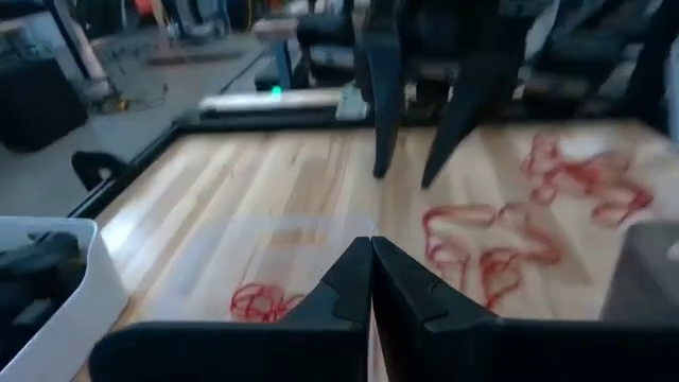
closer: pixel [488, 300] or pixel [573, 38]:
Pixel [573, 38]
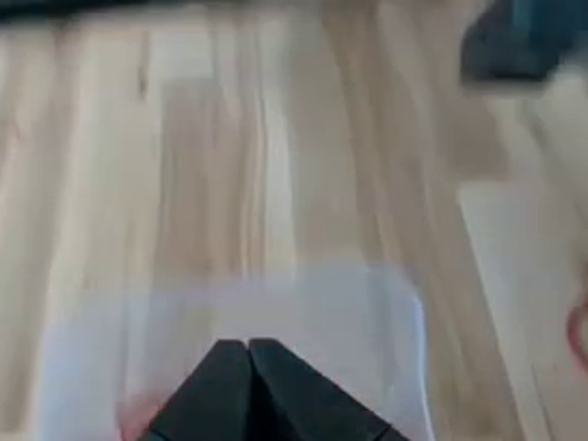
closer: pixel [223, 372] or pixel [292, 193]:
Pixel [223, 372]
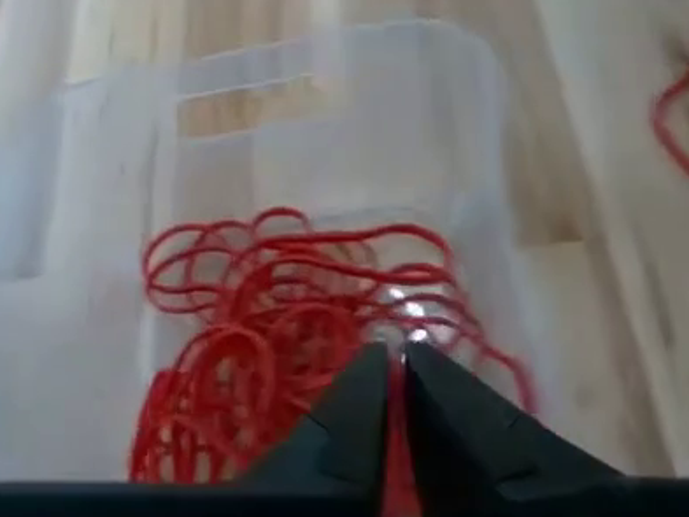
closer: pixel [195, 228] or pixel [155, 479]:
Pixel [155, 479]
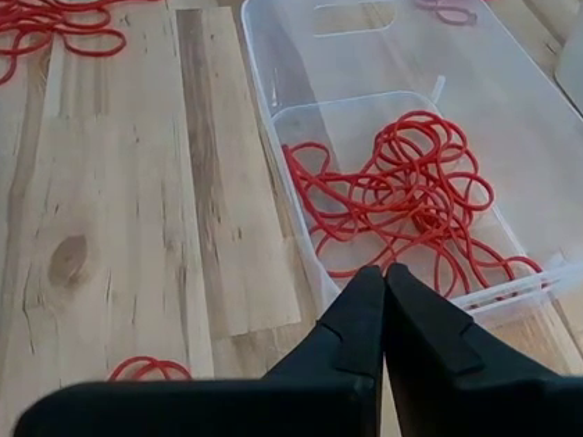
closer: pixel [362, 197] or pixel [519, 365]:
Pixel [519, 365]
